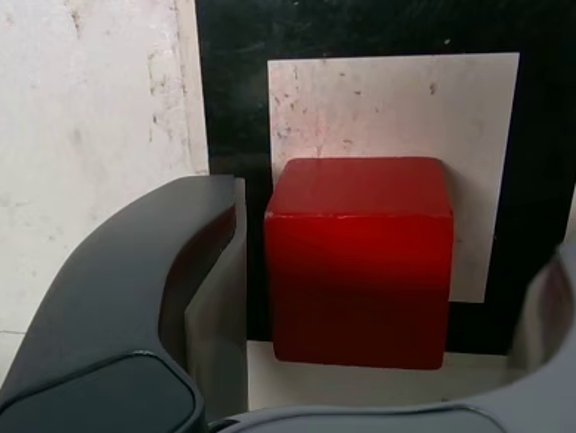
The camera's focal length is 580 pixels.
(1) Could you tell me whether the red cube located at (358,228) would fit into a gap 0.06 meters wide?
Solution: Yep
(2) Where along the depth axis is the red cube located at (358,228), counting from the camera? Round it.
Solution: Depth: 0.12 meters.
